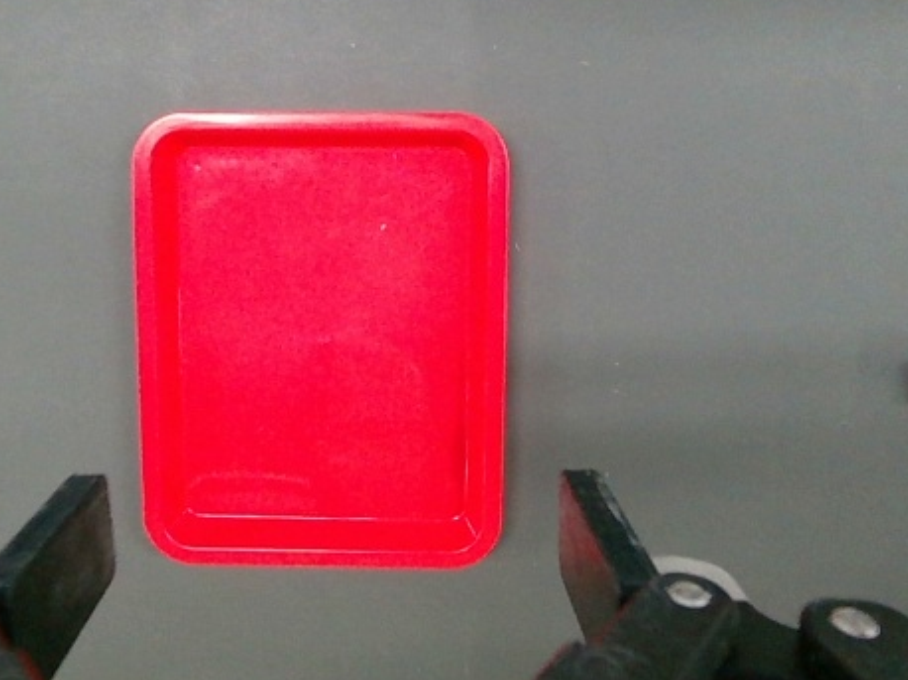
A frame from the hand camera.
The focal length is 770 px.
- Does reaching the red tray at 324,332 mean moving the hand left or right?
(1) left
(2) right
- 1
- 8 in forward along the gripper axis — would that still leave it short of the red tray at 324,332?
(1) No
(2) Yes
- 2
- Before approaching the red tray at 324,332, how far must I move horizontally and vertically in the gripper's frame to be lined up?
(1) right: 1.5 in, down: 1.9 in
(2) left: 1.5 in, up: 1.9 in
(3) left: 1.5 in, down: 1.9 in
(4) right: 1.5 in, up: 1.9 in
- 3
